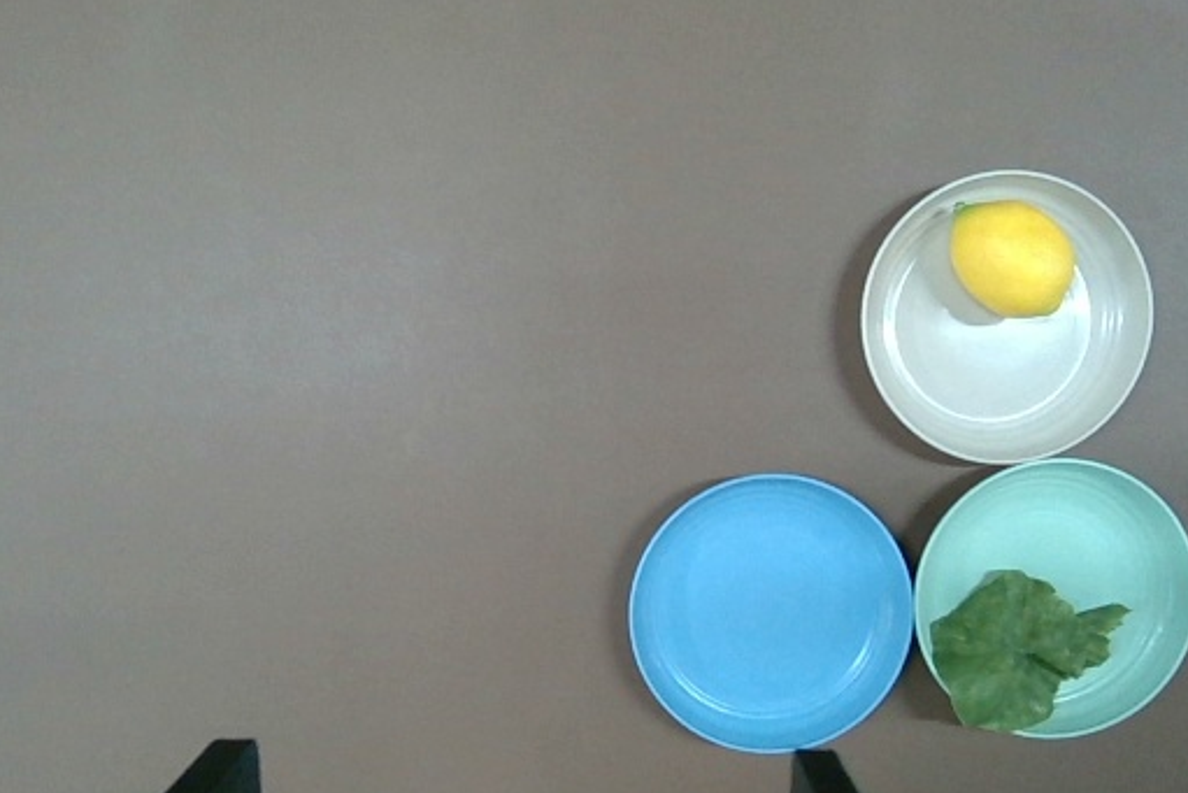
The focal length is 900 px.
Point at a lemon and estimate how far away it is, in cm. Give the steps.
Pixel: (1012, 259)
Edges: (1012, 201), (1012, 317)
Size in the image = 317 − 201 = 116 px
True size ≈ 7.4 cm
Distance = focal length × true size ÷ size in the image = 900 × 7.4 ÷ 116 = 57.4 cm
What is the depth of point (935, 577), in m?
0.632
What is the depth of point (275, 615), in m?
0.656
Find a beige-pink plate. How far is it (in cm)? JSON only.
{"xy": [1007, 377], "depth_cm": 62.6}
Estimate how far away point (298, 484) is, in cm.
64.8
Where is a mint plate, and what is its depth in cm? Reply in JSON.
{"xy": [1112, 536], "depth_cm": 63.3}
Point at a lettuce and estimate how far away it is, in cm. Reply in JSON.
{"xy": [1012, 645], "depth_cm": 63.3}
